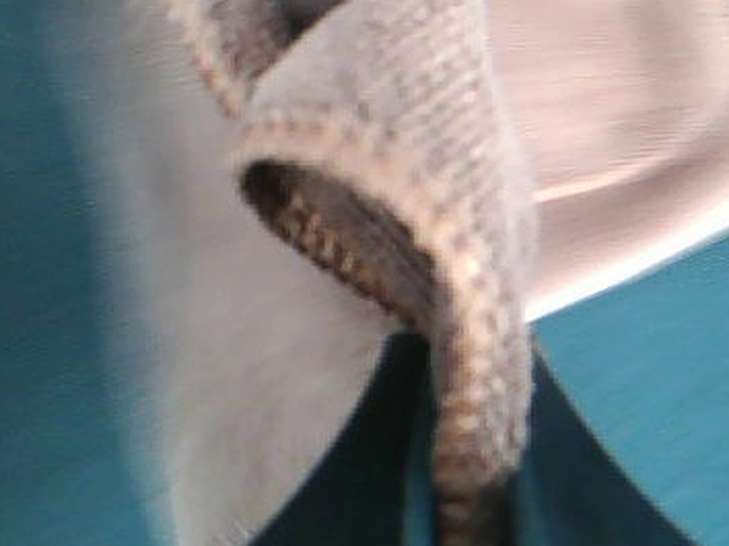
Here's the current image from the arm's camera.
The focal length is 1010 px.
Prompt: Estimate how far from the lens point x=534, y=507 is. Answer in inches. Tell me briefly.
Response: Point x=534, y=507 is at a depth of 3.2 in.

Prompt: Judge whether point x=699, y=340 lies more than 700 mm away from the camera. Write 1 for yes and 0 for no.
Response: 0

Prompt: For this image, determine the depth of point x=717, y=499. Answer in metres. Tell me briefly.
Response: The range from the camera to point x=717, y=499 is 0.316 m.

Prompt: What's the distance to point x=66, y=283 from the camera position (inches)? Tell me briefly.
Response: Point x=66, y=283 sits 10.0 in from the camera.

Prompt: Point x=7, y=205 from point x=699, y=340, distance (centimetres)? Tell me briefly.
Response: The vector from point x=7, y=205 to point x=699, y=340 has a length of 19.7 cm.

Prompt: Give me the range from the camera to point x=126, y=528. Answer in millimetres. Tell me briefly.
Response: Point x=126, y=528 has a depth from the camera of 265 mm.

